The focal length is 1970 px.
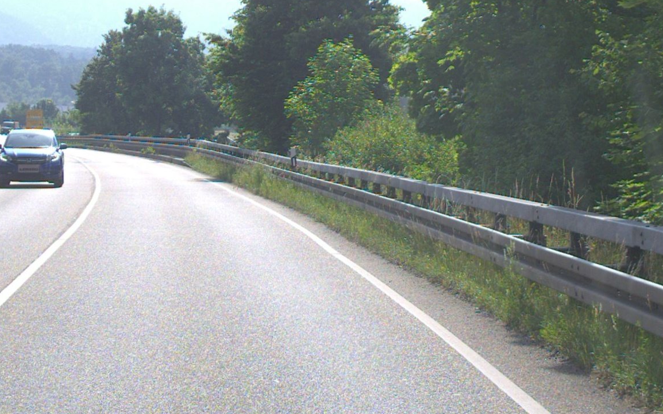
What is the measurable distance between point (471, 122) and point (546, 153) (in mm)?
7895

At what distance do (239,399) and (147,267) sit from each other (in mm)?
11821

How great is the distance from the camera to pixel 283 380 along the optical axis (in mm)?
12964

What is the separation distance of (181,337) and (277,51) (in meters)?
51.9

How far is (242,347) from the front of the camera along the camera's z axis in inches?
586

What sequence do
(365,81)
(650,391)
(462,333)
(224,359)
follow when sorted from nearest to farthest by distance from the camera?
(650,391) < (224,359) < (462,333) < (365,81)

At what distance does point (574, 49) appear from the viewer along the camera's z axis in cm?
2730

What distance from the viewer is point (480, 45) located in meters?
30.8

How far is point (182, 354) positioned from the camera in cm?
1444

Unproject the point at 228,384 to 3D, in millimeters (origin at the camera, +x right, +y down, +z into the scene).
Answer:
(-666, 1134, 12695)

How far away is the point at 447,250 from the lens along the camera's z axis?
22.7 meters

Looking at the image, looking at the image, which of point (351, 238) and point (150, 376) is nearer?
point (150, 376)

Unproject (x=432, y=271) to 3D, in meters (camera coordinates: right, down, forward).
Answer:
(1.10, 0.70, 21.65)

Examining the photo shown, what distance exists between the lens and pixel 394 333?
16.0 metres

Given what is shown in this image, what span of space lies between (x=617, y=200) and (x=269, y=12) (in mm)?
42569

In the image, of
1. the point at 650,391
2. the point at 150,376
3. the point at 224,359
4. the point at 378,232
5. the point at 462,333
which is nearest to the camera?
the point at 650,391

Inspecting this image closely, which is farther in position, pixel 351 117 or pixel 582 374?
pixel 351 117

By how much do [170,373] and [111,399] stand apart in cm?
141

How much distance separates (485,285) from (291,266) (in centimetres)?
584

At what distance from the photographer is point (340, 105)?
2260 inches

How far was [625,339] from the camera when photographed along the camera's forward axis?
1294 cm

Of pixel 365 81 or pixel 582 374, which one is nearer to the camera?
pixel 582 374

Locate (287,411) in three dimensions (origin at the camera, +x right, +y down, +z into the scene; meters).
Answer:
(-0.26, 1.19, 11.52)
